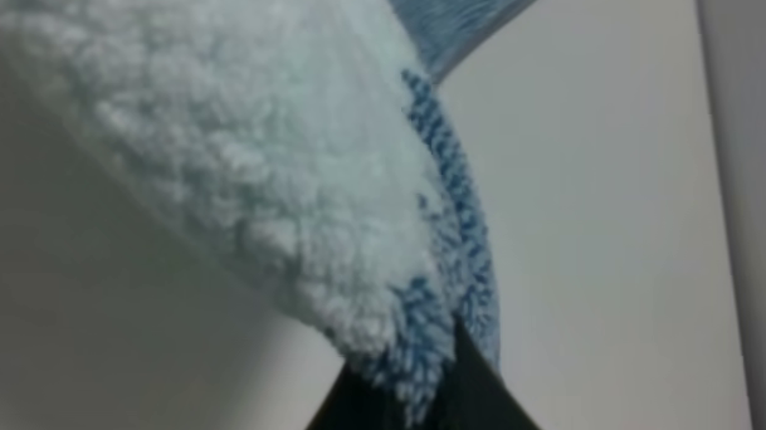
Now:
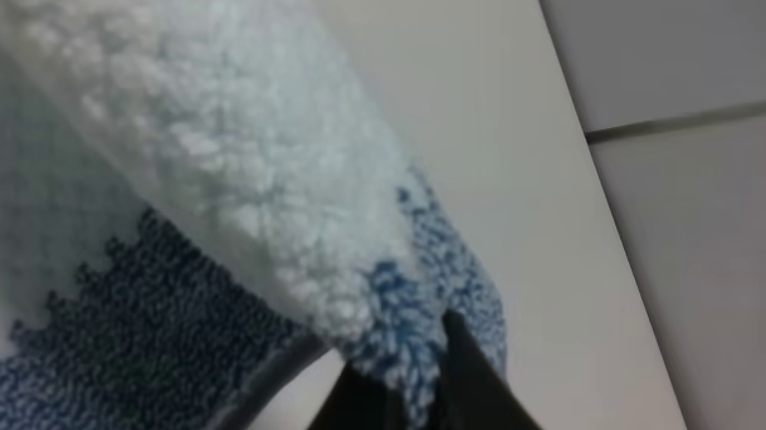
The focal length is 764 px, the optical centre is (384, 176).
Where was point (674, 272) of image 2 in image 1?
[747, 86]
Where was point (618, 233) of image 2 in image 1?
[701, 53]
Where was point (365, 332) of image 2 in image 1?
moved
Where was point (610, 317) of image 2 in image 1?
[684, 121]
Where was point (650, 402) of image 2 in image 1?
[702, 199]
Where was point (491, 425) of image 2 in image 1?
on the gripper
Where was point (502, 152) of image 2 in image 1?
out of view
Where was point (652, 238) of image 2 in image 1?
[733, 55]
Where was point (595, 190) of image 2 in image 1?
[689, 12]
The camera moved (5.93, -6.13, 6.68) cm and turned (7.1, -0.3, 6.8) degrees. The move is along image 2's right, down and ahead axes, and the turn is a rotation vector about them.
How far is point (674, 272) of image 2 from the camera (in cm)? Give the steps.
Same point in image 1: (747, 86)
Lens distortion: small
Without the rotation = (747, 86) rotated by (-7.1, 0.3, -6.8) degrees = (741, 139)
Parallax in y = 139 - 272 = -133 px
Pixels from centre = 139 - 176 = -37 px
Depth = (focal length * move down - pixels from centre * move ahead) / parallax = (764 * (-6.13) - (-37) * 6.68) / (-133) = (-4683.32 - (-247.16)) / (-133) = -4436.16 / (-133) = 33.4 cm
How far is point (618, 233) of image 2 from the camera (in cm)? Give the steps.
Same point in image 1: (701, 53)
Lens distortion: small
Without the rotation = (701, 53) rotated by (-7.1, 0.3, -6.8) degrees = (690, 112)
Parallax in y = 112 - 233 = -121 px
Pixels from centre = 112 - 176 = -64 px
Depth = (focal length * move down - pixels from centre * move ahead) / parallax = (764 * (-6.13) - (-64) * 6.68) / (-121) = (-4683.32 - (-427.52)) / (-121) = -4255.8 / (-121) = 35.2 cm
